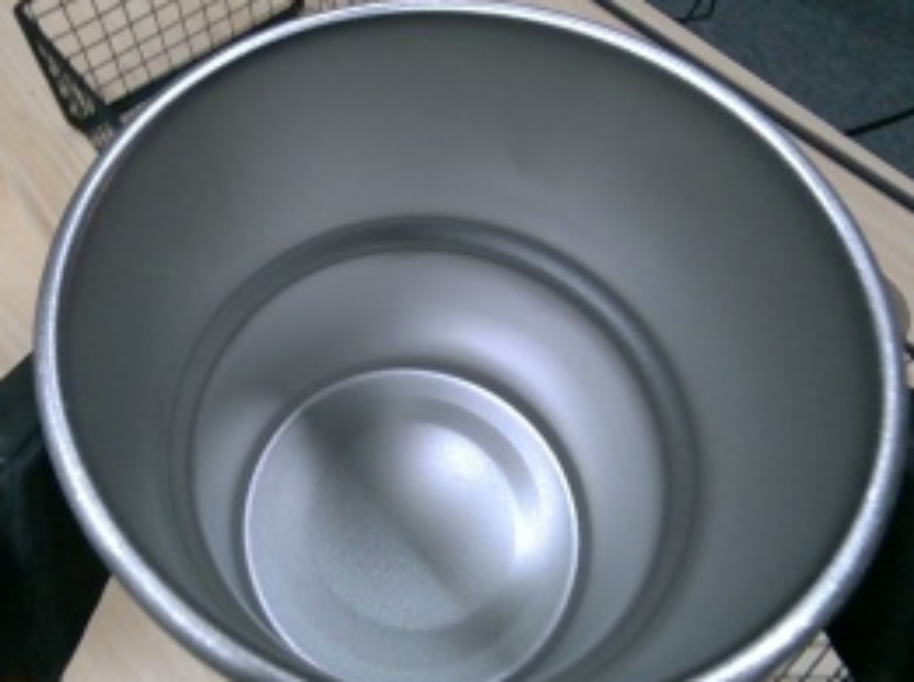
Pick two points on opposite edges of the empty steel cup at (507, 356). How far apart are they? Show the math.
Physical size ≈ 7.6 cm
Edge pixels: (36, 356), (898, 356)
Size in the image = 898 − 36 = 862 px
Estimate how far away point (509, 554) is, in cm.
11.1
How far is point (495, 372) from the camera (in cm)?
12.1
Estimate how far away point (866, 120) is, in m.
1.269
